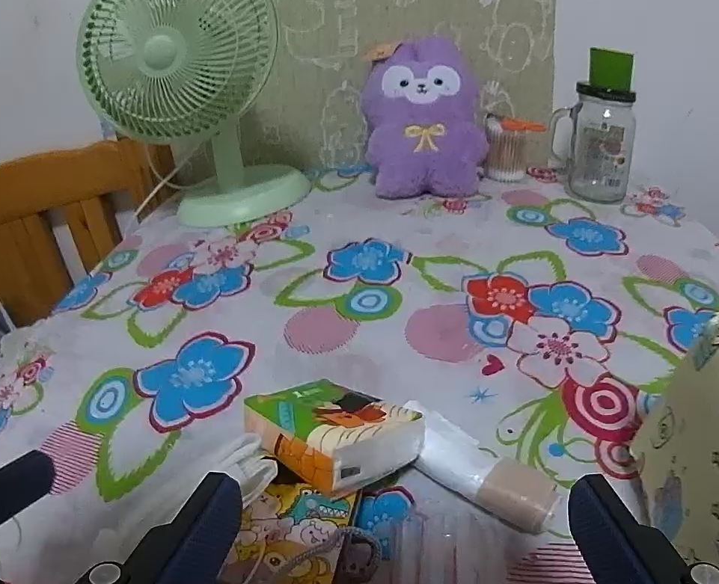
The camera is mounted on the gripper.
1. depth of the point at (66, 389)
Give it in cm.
~29.5 centimetres
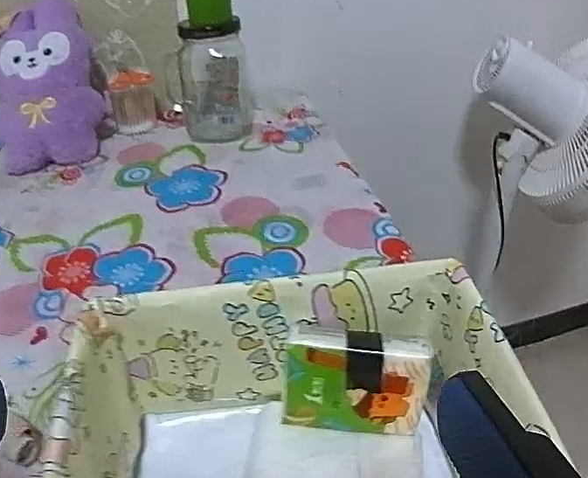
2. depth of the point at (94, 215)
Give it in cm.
~50.1 centimetres
